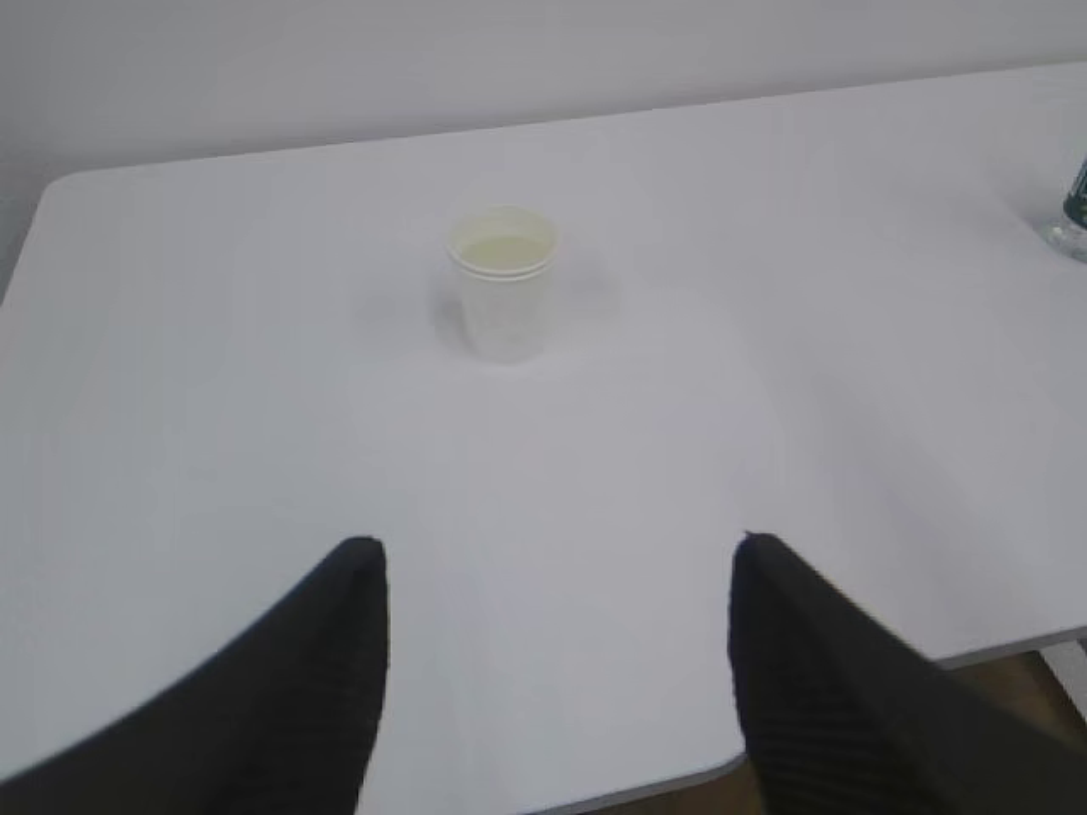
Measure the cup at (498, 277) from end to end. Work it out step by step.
Real size ≈ 10.1 cm
Edges: (490, 359), (506, 207)
Size in pixels = √((506 - 490)² + (359 - 207)²) = 153 px
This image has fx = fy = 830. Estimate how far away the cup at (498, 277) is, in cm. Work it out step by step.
Distance from the camera = focal length × real size / size in pixels = 830 × 10.1 / 153 = 54.8 cm
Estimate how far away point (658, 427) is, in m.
0.522
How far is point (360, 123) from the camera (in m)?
0.773
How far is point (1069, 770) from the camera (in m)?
0.067
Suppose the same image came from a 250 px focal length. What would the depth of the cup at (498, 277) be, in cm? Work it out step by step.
Distance from the camera = focal length × real size / size in pixels = 250 × 10.1 / 153 = 16.5 cm
